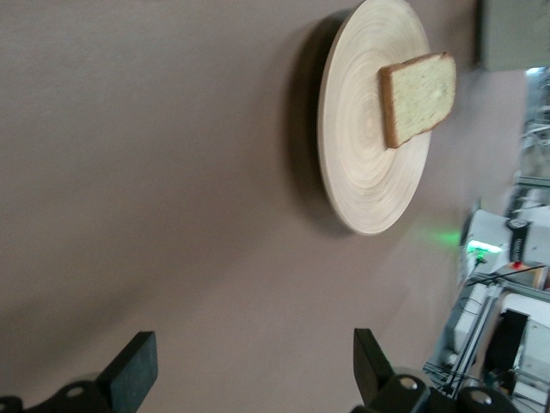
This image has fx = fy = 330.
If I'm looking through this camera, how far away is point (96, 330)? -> Roughly 0.246 metres.
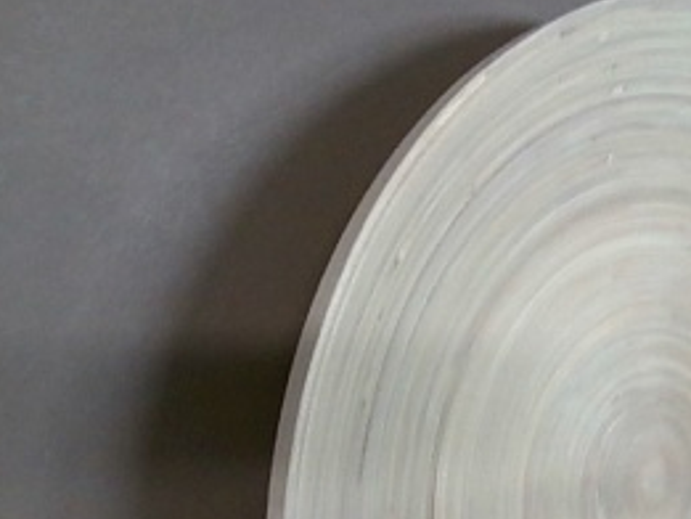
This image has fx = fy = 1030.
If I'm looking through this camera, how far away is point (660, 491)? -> Roughly 0.331 metres.
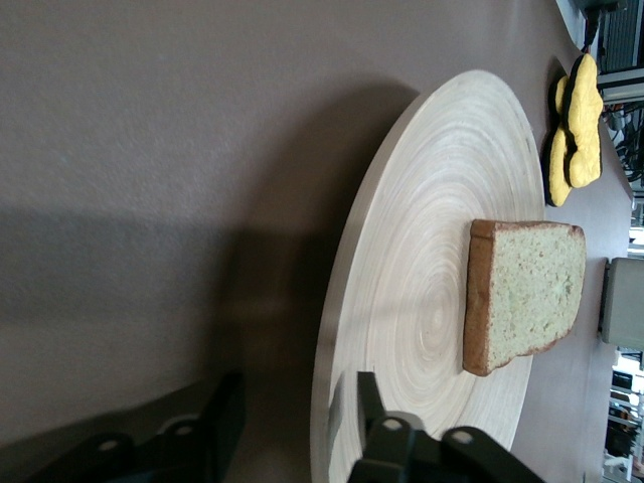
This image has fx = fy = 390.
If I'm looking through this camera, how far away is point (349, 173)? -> Roughly 0.197 metres.
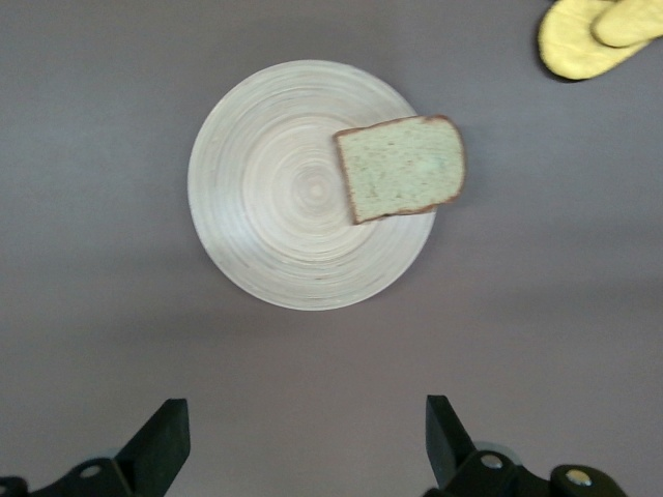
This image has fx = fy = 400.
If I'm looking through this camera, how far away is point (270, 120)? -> Roughly 0.493 metres.
